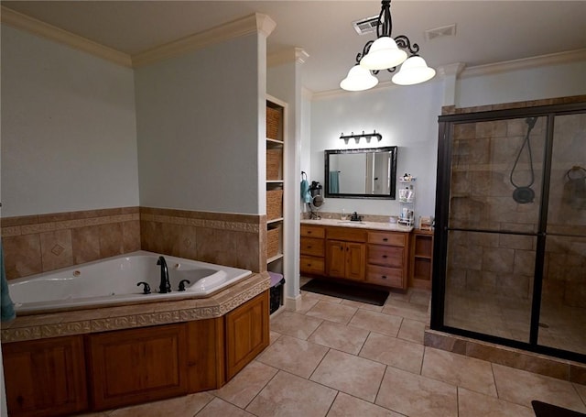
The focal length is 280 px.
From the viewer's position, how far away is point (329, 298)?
345 centimetres

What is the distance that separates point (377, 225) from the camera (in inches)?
142

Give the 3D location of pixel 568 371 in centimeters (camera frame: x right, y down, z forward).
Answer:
(199, 118, 206)

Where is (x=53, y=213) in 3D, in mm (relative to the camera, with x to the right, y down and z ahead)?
(-2124, 41, 2523)

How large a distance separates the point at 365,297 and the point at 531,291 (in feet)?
5.26

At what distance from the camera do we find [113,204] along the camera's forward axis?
2.97 metres

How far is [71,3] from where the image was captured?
2.05 m

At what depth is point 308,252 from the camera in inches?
154

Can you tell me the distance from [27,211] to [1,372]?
2082mm

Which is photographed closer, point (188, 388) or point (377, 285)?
point (188, 388)

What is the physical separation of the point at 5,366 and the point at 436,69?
4.45m

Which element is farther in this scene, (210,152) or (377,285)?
(377,285)

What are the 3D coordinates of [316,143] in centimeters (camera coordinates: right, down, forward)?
(35, -98, 430)

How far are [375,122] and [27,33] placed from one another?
365 cm

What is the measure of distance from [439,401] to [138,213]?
3.22 meters

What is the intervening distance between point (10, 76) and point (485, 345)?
435 cm

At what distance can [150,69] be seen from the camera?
9.61 ft

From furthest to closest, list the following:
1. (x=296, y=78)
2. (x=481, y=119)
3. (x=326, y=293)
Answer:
(x=326, y=293) → (x=296, y=78) → (x=481, y=119)

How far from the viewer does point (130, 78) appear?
3.03 metres

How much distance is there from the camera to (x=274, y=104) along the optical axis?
9.37 ft

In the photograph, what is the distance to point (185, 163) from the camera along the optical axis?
2801 millimetres

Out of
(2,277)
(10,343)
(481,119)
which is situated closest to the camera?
(2,277)

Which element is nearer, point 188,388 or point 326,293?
point 188,388
